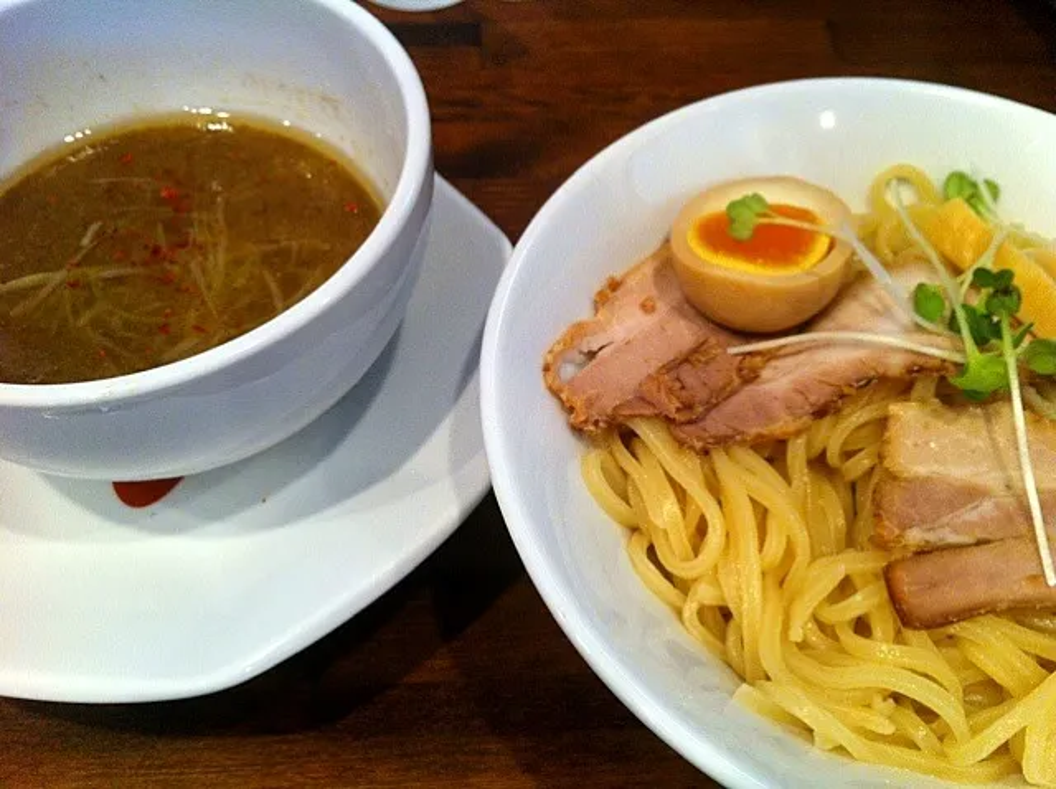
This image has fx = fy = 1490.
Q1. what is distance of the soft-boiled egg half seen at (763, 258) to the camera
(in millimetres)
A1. Roughly 381 millimetres.

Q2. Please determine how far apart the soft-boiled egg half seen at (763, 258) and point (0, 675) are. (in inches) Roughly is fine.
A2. They're about 8 inches apart.

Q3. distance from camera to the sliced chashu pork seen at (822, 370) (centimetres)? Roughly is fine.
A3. Roughly 38 centimetres.

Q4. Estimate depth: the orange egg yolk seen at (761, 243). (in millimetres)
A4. 383 millimetres.

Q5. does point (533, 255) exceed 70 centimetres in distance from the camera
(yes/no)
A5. No.

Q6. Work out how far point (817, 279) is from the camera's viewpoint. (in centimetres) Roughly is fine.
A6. Depth: 37 centimetres.

